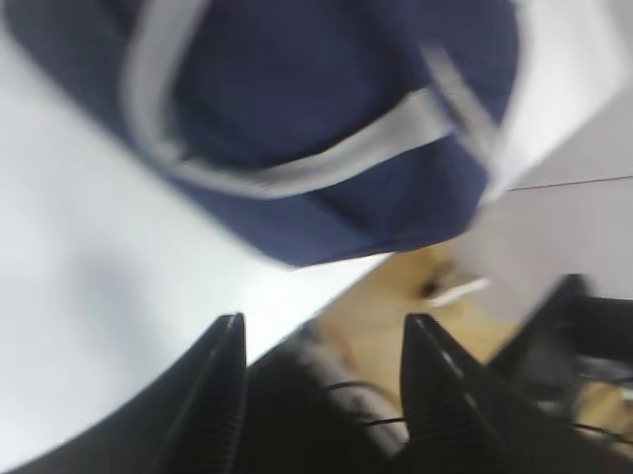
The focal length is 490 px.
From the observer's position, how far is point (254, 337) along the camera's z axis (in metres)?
0.365

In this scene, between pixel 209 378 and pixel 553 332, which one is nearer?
pixel 209 378

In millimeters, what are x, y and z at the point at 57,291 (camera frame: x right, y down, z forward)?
(-155, 43, 295)

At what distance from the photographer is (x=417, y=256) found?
1.523 m

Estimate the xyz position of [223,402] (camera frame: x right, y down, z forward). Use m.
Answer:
(-0.018, 0.035, 0.095)

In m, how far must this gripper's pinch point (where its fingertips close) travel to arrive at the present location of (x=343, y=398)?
0.731

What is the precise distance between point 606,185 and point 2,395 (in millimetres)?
1059

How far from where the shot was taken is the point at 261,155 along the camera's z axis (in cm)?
24.2

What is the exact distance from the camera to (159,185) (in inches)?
12.94

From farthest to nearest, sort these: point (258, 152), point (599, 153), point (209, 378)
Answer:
point (599, 153) > point (258, 152) > point (209, 378)

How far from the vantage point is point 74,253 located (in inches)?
11.81

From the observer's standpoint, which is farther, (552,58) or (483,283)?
(483,283)

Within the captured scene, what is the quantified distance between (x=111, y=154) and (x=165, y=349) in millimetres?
133

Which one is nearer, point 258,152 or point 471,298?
point 258,152

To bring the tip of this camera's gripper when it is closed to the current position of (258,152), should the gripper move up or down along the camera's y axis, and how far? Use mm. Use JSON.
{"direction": "up", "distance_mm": 69}

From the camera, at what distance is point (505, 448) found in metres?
0.066

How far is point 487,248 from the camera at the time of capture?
1.365m

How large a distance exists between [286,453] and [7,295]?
483 mm

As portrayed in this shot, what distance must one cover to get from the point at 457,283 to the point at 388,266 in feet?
0.723

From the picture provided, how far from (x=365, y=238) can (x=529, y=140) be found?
0.376m

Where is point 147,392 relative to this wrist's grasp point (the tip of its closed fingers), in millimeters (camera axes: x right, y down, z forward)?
(-31, -7, -38)

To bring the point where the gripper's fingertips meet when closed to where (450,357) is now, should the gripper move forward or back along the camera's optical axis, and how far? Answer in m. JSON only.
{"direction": "back", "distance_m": 0.026}

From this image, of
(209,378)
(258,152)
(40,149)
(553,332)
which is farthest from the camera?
(553,332)

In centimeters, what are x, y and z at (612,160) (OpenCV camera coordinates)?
(57.5, -11.6, 95.2)

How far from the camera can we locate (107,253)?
310 mm

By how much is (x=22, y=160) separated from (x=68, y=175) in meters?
0.025

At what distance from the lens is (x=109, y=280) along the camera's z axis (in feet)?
1.017
